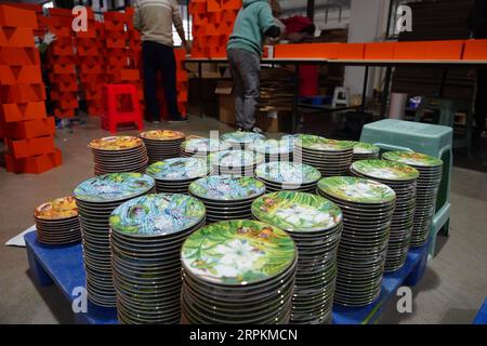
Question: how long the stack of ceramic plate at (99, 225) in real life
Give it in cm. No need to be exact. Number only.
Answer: 36

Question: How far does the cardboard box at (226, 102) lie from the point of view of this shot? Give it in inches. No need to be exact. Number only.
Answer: 174

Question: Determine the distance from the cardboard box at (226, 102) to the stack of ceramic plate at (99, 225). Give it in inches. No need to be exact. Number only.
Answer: 133

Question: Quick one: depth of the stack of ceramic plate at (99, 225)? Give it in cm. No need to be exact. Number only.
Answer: 114

